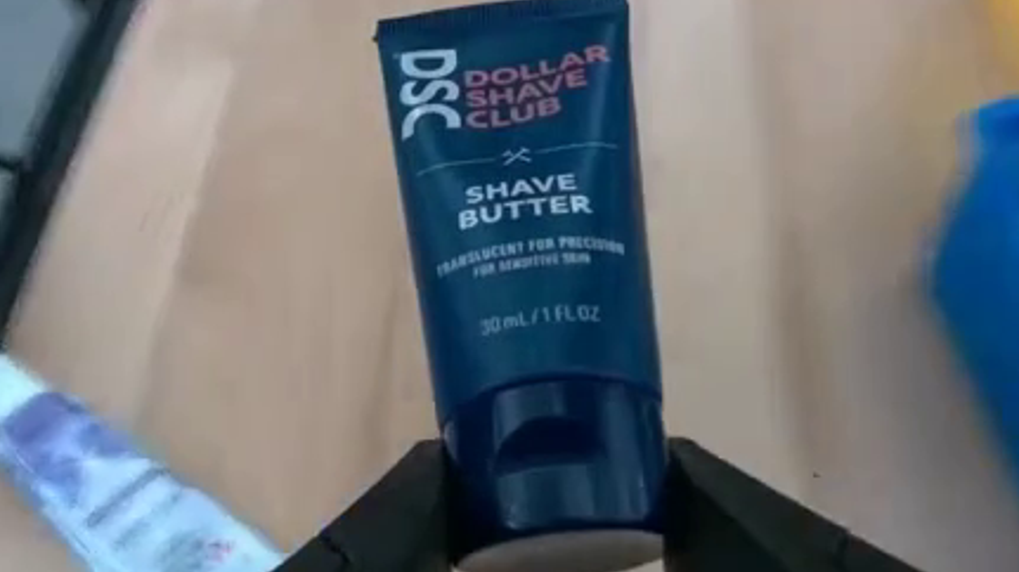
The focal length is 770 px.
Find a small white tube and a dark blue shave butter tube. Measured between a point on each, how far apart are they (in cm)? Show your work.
Small white tube: pixel (105, 499), depth ≈ 18.0 cm
Dark blue shave butter tube: pixel (516, 254), depth ≈ 9.3 cm
Offset in the image plane ≈ 10.4 cm
Depth offset = 18.0 - 9.3 = 8.7 cm
Straight-line distance = sqrt(offset in the image plane^2 + depth offset^2) = sqrt(10.4^2 + 8.7^2) = 13.6 cm
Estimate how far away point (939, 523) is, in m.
0.192
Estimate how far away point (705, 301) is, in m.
0.221
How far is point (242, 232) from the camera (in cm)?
23.4
